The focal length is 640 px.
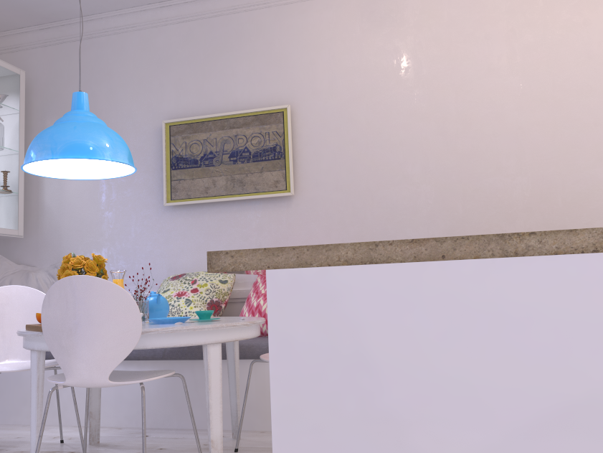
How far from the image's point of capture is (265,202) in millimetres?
4408

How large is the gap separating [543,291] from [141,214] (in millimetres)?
3843

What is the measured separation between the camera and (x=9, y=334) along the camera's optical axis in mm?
3321

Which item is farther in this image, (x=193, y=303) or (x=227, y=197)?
(x=227, y=197)

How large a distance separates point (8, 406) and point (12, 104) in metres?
2.22

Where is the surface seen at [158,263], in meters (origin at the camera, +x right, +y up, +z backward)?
(-1.03, -0.27, -4.58)

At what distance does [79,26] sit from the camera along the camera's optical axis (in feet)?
16.1

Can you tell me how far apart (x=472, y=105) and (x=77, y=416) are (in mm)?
2944

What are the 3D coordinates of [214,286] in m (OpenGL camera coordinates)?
(-0.57, -0.39, -4.14)

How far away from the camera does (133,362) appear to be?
3749mm

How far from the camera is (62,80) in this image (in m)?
4.94

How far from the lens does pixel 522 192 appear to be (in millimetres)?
3974

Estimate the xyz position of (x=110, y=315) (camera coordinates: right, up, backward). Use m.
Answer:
(-0.71, -0.33, -2.34)

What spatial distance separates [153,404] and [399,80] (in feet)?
8.43

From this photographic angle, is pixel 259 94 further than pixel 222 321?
Yes

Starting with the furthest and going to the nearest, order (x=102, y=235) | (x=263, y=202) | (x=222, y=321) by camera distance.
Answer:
1. (x=102, y=235)
2. (x=263, y=202)
3. (x=222, y=321)

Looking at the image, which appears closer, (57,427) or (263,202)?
(57,427)

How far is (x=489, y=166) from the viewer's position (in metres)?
4.04

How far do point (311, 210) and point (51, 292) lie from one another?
2189mm

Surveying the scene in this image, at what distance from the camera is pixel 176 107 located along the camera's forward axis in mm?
4656

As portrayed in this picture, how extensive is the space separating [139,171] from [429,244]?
3773mm

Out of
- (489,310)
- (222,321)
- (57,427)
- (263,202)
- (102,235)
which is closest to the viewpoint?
(489,310)

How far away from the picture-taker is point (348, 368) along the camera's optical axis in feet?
4.12
